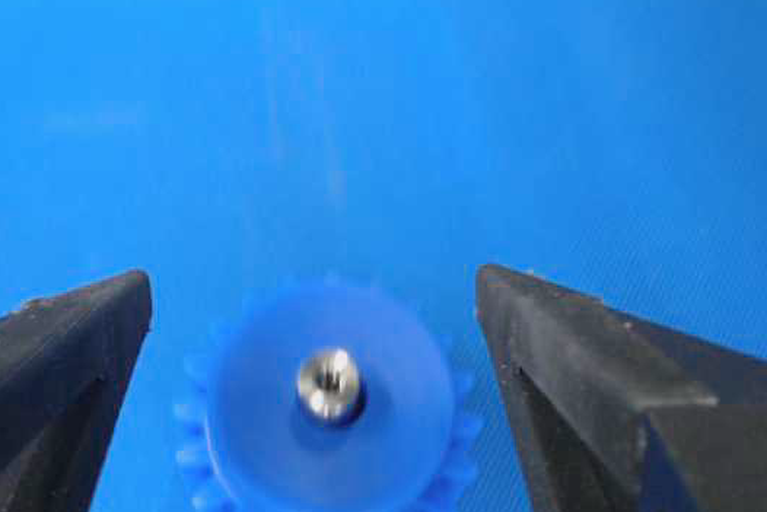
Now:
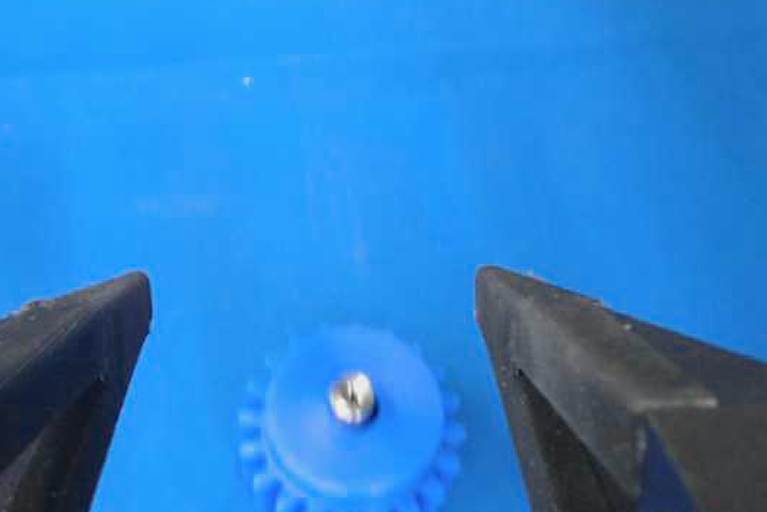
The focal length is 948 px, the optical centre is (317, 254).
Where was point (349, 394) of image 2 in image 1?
[324, 379]
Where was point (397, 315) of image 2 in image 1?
[385, 262]
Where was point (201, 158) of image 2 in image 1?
[129, 57]
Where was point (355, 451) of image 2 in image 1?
[331, 463]
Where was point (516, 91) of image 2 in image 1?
out of view
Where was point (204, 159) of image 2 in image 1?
[133, 59]
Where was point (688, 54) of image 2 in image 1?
out of view
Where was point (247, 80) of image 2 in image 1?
out of view
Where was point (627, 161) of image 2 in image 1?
[676, 60]
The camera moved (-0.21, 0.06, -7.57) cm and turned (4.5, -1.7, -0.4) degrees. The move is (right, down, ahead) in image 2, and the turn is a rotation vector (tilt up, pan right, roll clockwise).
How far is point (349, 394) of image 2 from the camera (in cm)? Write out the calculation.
Same point in image 1: (324, 379)
Lens distortion: small
Corrected for the turn = (324, 379) rotated by (-4.5, 1.7, 0.4) degrees = (351, 456)
Disparity in y = 456 - 394 = 62 px
Pixels from centre = 456 - 254 = 202 px
Depth = (focal length * move down - pixels from centre * move ahead) / disparity = (948 * 0.06 - 202 * (-7.57)) / 62 = (56.88 - (-1529.14)) / 62 = 1586.02 / 62 = 25.6 cm
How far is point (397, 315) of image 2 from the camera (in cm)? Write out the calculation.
Same point in image 1: (385, 262)
Lens distortion: small
Corrected for the turn = (385, 262) rotated by (-4.5, 1.7, 0.4) degrees = (413, 337)
Disparity in y = 337 - 315 = 22 px
Pixels from centre = 337 - 254 = 83 px
Depth = (focal length * move down - pixels from centre * move ahead) / disparity = (948 * 0.06 - 83 * (-7.57)) / 22 = (56.88 - (-628.31)) / 22 = 685.19 / 22 = 31.1 cm
